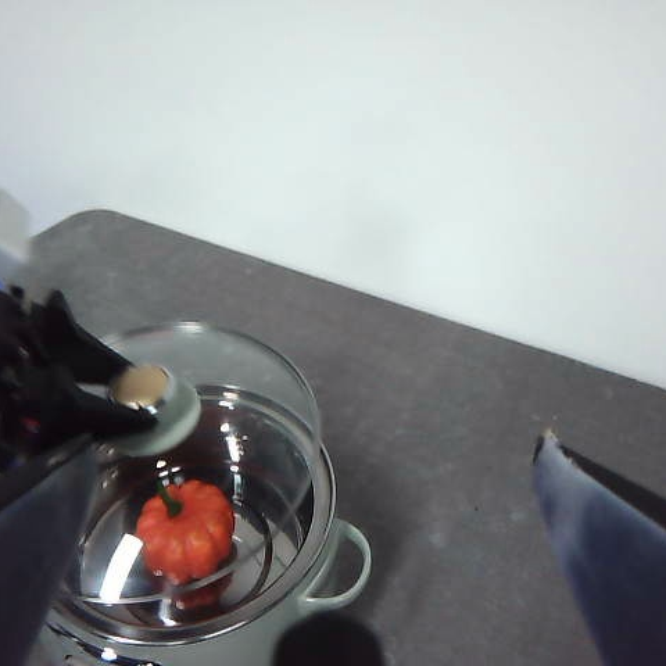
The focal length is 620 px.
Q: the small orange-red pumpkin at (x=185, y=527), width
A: Maybe 76 millimetres.
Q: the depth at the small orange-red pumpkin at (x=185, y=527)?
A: 497 millimetres or so.
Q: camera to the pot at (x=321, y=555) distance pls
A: Close to 456 millimetres.
